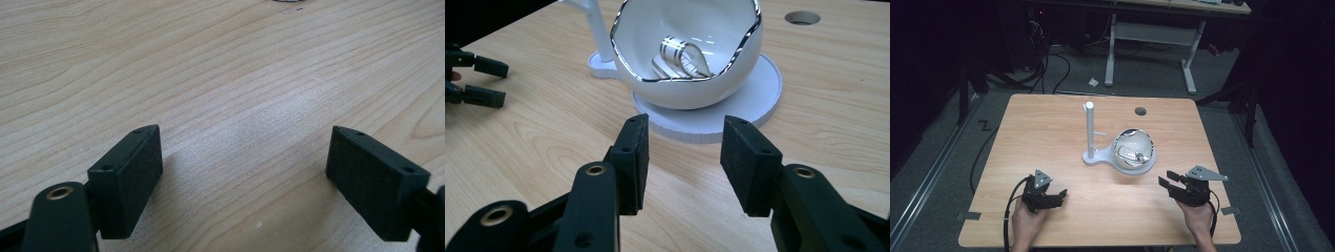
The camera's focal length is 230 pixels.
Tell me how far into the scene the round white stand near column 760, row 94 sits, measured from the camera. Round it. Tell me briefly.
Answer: Roughly 23 cm from the viewpoint.
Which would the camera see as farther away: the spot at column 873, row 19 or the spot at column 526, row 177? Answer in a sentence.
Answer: It would be the spot at column 873, row 19.
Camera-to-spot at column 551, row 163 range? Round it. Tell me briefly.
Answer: Close to 23 cm.
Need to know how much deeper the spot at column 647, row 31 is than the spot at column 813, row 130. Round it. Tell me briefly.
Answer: Close to 4 cm.
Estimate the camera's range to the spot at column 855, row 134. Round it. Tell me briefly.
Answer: Roughly 20 cm from the viewpoint.
